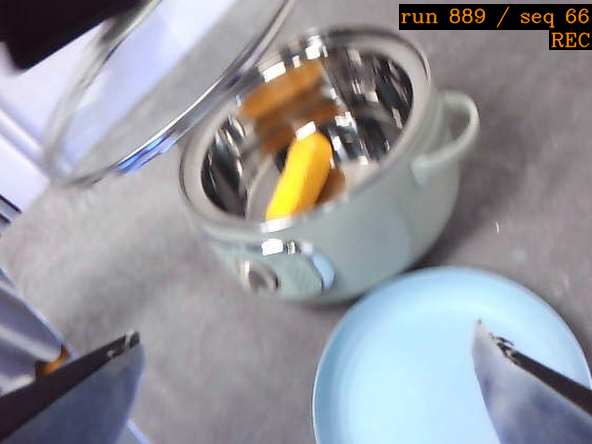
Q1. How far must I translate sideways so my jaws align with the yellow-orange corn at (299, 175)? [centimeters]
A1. Left: 1.2 cm.

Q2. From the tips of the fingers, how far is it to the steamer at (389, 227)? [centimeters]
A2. About 24.9 cm.

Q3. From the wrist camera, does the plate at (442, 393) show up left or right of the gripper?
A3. Right.

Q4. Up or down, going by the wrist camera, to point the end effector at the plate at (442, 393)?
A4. Down.

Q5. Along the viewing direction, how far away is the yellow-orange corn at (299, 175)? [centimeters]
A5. About 45.1 cm.

